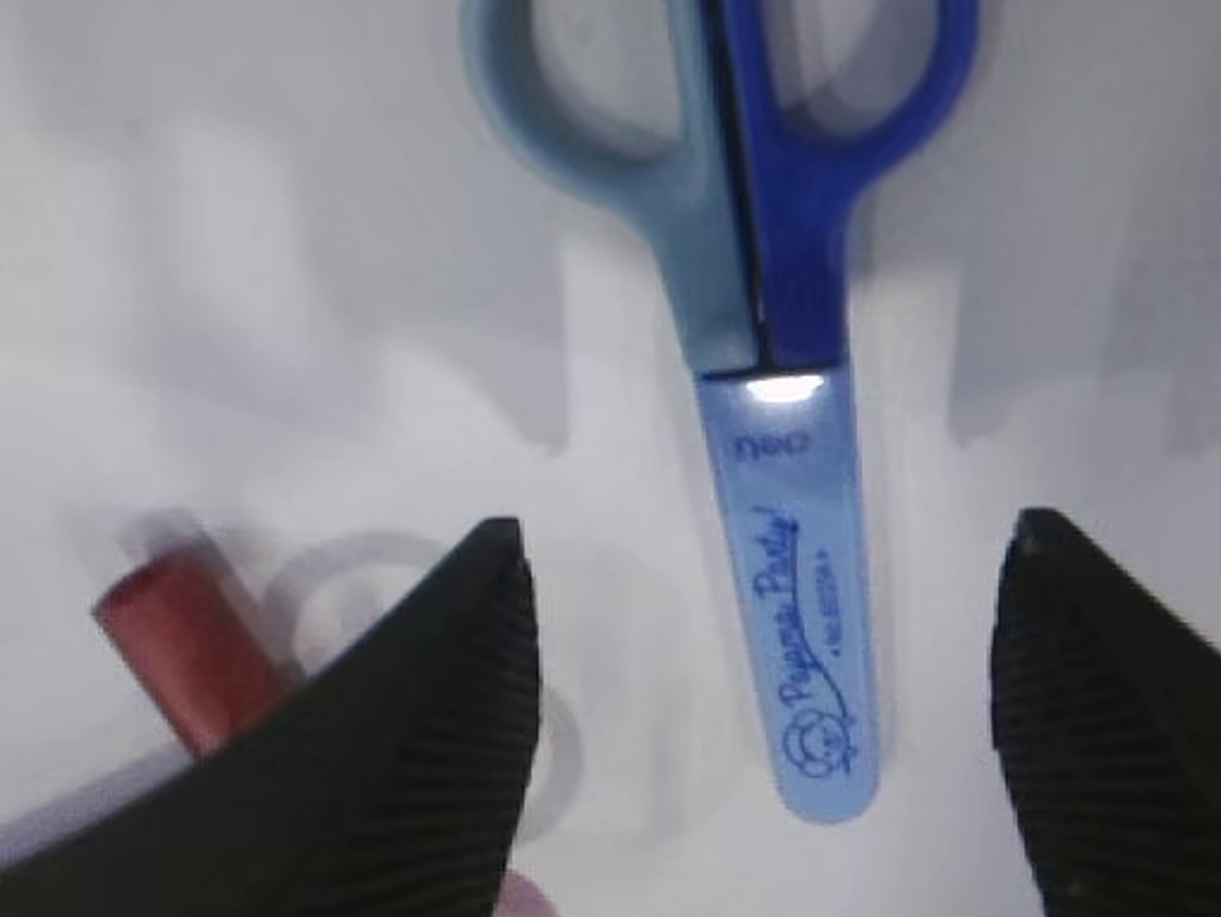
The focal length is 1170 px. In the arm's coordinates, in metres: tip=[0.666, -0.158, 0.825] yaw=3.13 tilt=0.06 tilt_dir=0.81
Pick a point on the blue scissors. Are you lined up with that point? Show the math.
Blue scissors: at (755, 276)
Spot straight below the gripper: (763, 452)
Gap right in the picture ≈ -0.001 m
Gap up in the picture ≈ 0.021 m
Picture right, in the arm's axes = (cos(yaw), sin(yaw)) = (cos(3.13), sin(3.13)) = (-1.000, 0.012)
Picture up, in the arm's axes = (-sin(yaw), cos(yaw)) = (-0.012, -1.000)
Move = gap right · picture right + gap up · picture up = -0.001 · (-1.000, 0.012) + 0.021 · (-0.012, -1.000) = (0.001, -0.021) m
New position = tip + move = (0.666, -0.158) + (0.001, -0.021) = (0.667, -0.179) m
Length of the move = √(0.001² + (-0.021)²) = 0.021 m
Lined up (within 0.02 m)? 0.021 ≥ 0.02, so no
